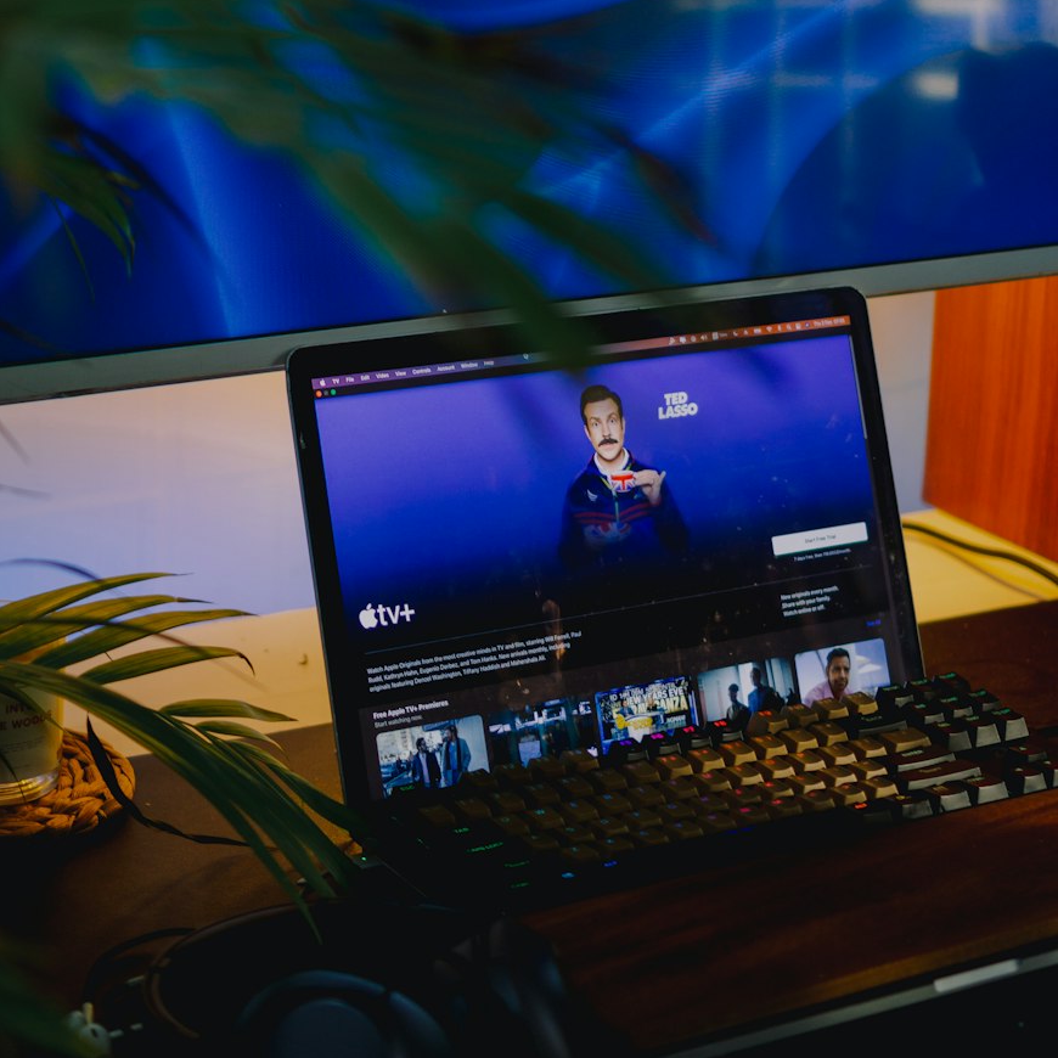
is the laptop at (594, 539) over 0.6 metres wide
nope
